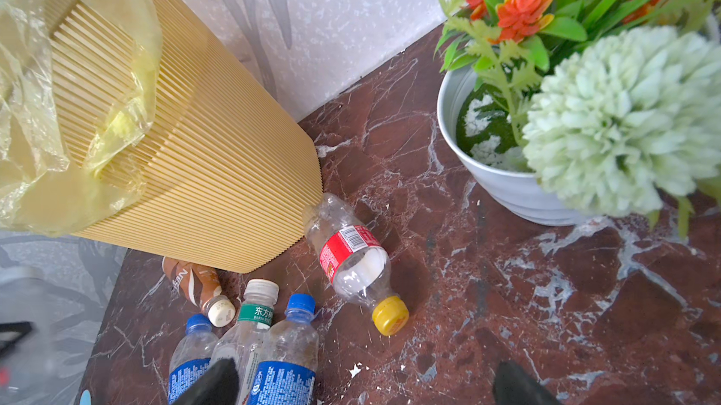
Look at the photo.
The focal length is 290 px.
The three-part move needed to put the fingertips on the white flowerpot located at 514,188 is 9.1 cm to the right, 2.1 cm up and 9.3 cm forward.
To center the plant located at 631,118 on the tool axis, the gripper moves 8.9 cm to the right and 6.9 cm up.
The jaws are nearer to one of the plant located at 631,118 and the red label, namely the plant.
